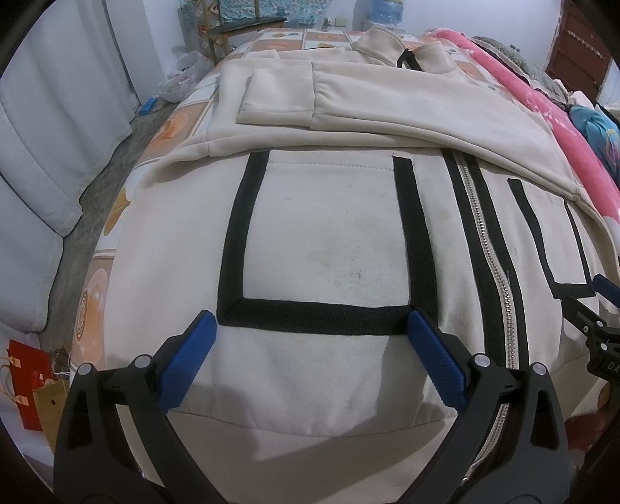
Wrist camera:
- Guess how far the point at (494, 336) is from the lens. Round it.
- Maybe 10 cm.
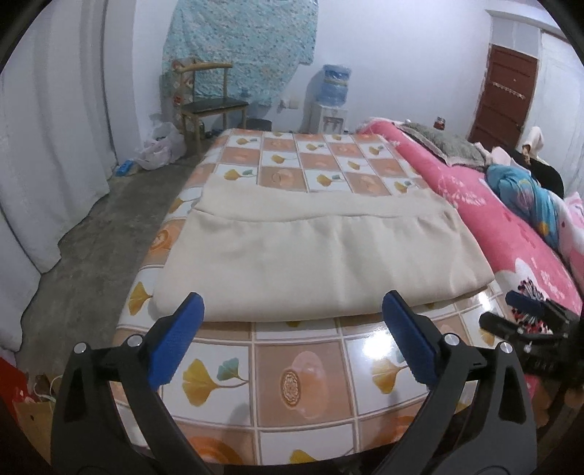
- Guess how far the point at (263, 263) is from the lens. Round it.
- Maybe 26 cm.
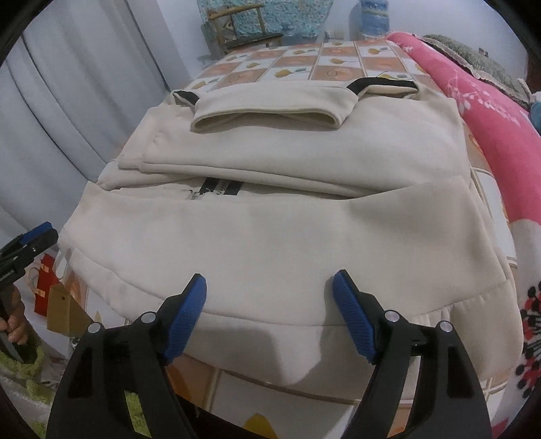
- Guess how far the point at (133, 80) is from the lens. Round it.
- Maybe 105 cm.
